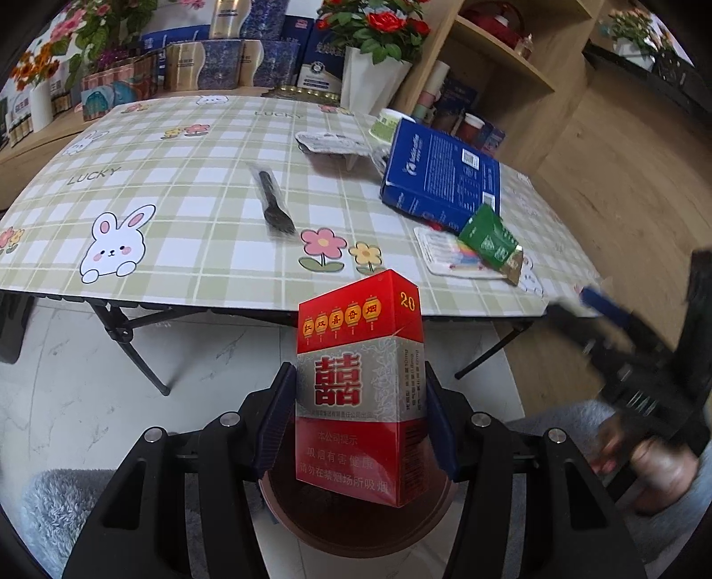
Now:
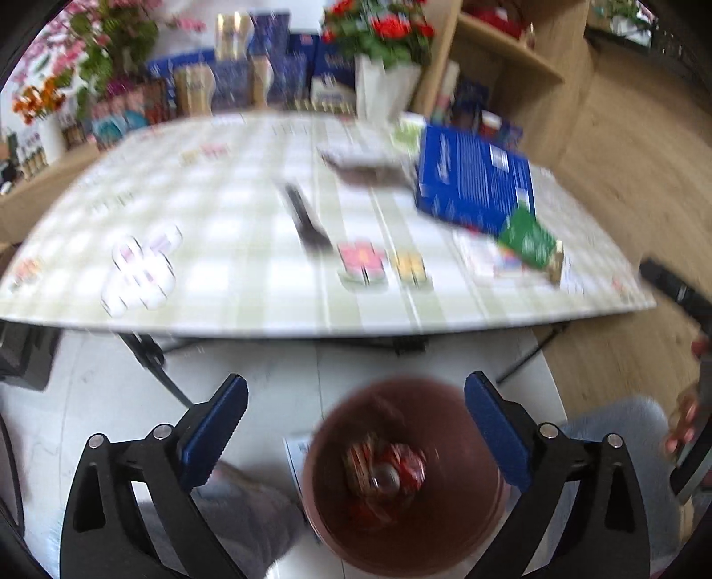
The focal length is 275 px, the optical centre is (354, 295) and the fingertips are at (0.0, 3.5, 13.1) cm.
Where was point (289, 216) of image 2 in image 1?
[258, 197]
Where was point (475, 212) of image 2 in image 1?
[439, 208]
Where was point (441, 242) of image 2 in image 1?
[402, 234]
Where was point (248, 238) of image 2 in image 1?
[217, 217]
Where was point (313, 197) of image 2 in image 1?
[284, 180]
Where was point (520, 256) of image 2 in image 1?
[479, 255]
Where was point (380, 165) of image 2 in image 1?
[350, 152]
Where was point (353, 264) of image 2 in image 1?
[313, 249]
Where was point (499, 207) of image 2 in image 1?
[463, 205]
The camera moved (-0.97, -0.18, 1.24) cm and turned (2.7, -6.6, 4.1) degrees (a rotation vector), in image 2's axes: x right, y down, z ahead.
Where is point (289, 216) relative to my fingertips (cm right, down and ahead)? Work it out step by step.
Match in image 1: (258, 197)
Lens distortion: small
Corrected for the turn = (258, 197) rotated by (-2.7, 6.6, -4.1) degrees = (288, 220)
Disparity in y = 220 - 216 = 4 px, too small to triangulate
Estimated depth: about 25.0 cm
Right of the camera: about -6.2 cm
Down from the camera: about -7.6 cm
From the fingertips = (right, down, depth) - fingertips = (-6.2, -7.6, 25.0) - (0.0, 3.5, 13.1) = (-6.2, -11.1, 11.9) cm
Between the fingers? no
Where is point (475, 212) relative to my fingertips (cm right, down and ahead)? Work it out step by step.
Match in image 1: (439, 208)
Lens distortion: too large to triangulate
Estimated depth: about 26.2 cm
Right of the camera: about 12.9 cm
Down from the camera: about -8.9 cm
From the fingertips = (right, down, depth) - fingertips = (12.9, -8.9, 26.2) - (0.0, 3.5, 13.1) = (12.9, -12.4, 13.1) cm
Between the fingers? no
